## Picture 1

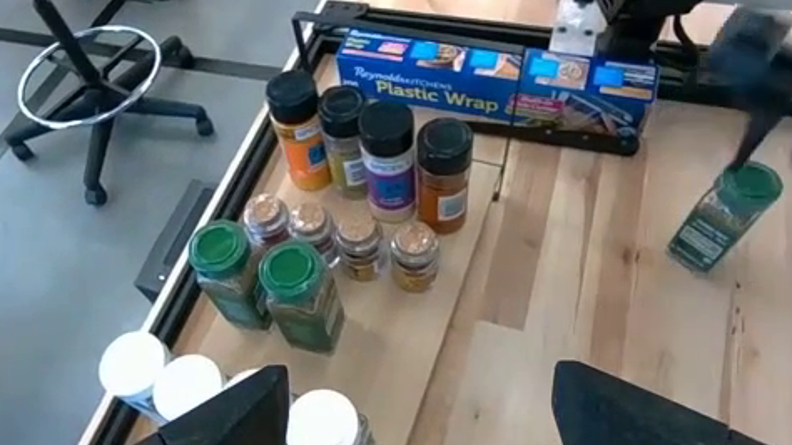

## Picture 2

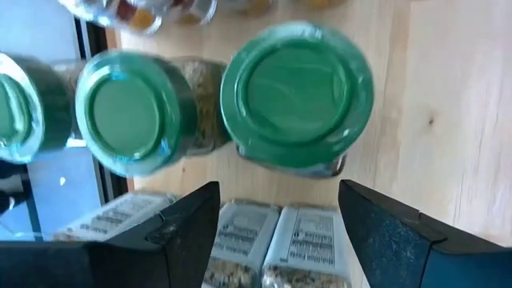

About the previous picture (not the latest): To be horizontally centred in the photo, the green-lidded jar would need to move right.
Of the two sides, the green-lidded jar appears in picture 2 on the left.
